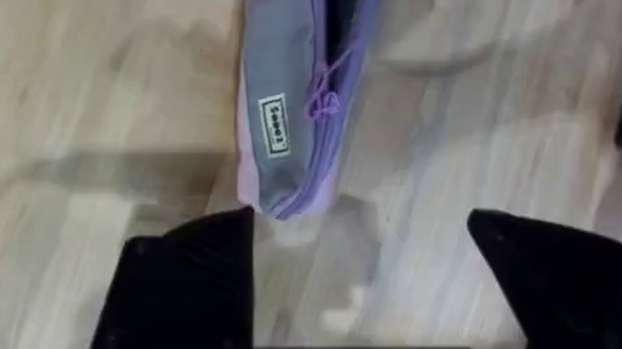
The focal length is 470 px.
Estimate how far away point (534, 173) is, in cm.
40.0
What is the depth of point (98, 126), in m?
0.339
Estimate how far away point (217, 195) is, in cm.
35.3
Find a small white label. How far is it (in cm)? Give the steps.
Location: (273, 104)
Opposite edges: (271, 97), (281, 155)
Span in pixels = sqrt((281 - 271)^2 + (155 - 97)^2) = 59 px
Actual span ≈ 3.8 cm
Depth = focal length * actual span / span in pixels = 470 * 3.8 / 59 = 30.3 cm
